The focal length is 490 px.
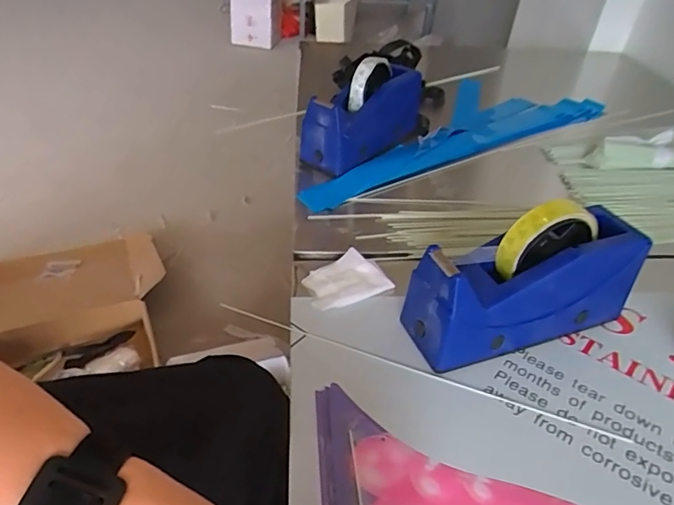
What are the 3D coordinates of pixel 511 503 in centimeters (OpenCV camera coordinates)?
(11.9, 17.2, 33.5)

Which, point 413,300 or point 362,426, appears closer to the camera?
point 362,426

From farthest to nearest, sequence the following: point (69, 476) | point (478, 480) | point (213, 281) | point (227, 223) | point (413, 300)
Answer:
point (227, 223) > point (213, 281) > point (413, 300) > point (478, 480) > point (69, 476)

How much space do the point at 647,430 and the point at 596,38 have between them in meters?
1.17

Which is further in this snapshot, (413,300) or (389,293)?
(389,293)

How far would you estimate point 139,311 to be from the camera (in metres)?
0.99

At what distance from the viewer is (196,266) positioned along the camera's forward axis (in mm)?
1255

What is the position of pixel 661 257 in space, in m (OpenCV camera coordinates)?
(0.364, 0.005, 0.550)

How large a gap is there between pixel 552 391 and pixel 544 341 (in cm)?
5.0

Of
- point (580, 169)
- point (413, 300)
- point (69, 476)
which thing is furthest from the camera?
point (580, 169)

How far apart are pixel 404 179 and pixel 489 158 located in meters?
0.15

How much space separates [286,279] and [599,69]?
33.95 inches

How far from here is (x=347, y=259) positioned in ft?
1.70

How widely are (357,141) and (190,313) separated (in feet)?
2.42

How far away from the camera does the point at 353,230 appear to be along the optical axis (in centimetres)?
58.0

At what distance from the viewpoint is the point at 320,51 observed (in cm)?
115.0

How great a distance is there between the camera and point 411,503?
330 mm

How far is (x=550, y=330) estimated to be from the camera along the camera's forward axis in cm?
43.3

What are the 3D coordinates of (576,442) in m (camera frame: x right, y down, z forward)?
(0.181, 0.144, 0.372)

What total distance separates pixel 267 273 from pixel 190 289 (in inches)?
7.43

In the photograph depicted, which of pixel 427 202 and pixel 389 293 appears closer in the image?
pixel 389 293

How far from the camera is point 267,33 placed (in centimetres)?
244.4

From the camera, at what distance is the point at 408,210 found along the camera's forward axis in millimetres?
601
